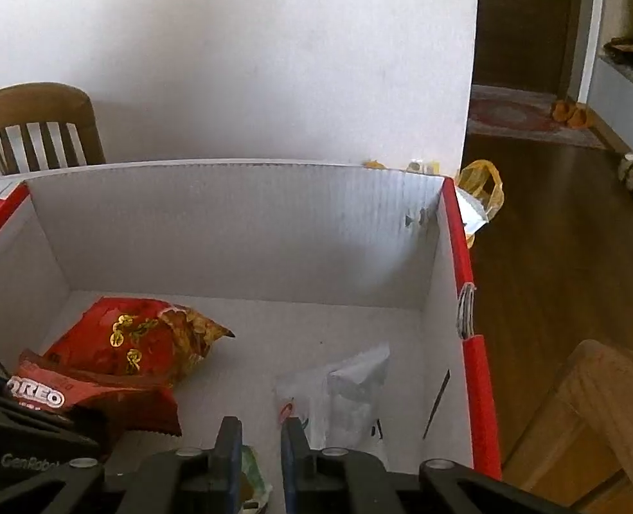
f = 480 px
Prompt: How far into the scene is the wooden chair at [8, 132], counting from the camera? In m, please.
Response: 0.796 meters

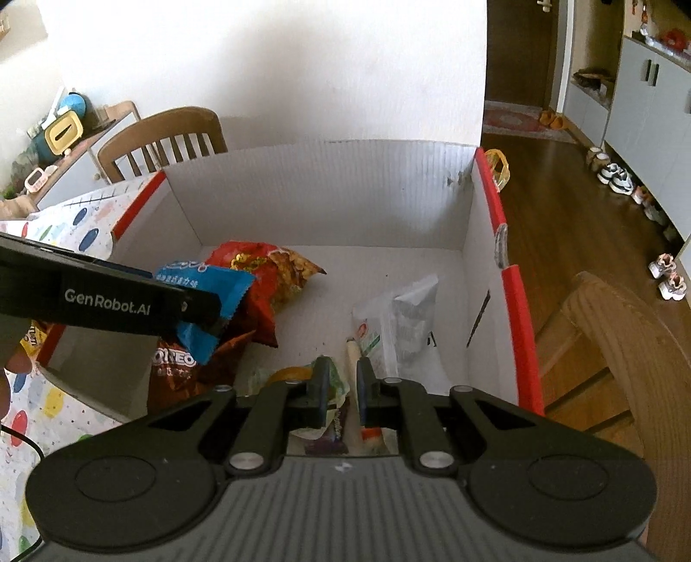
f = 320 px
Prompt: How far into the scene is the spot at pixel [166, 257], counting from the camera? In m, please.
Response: 0.274 meters

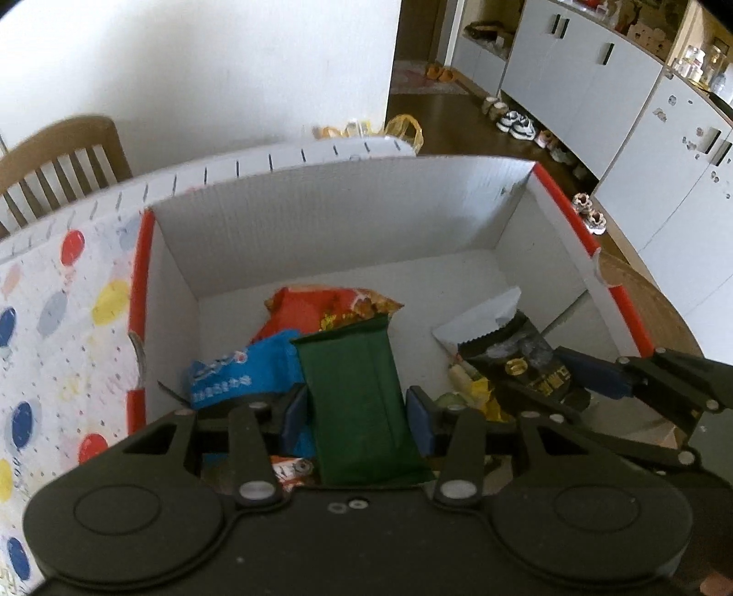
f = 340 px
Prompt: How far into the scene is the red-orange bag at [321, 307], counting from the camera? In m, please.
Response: 0.195 meters

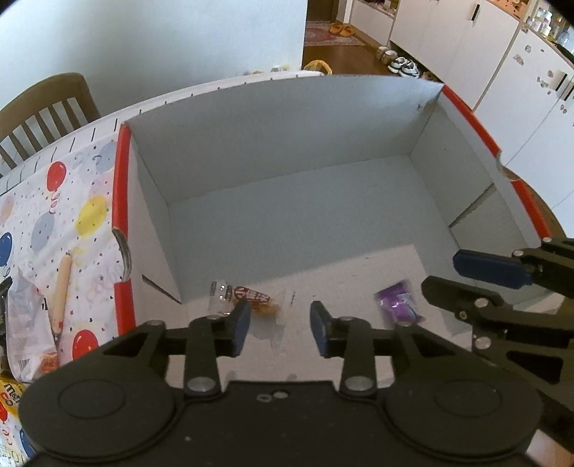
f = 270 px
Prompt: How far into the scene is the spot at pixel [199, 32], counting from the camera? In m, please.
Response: 0.690 meters

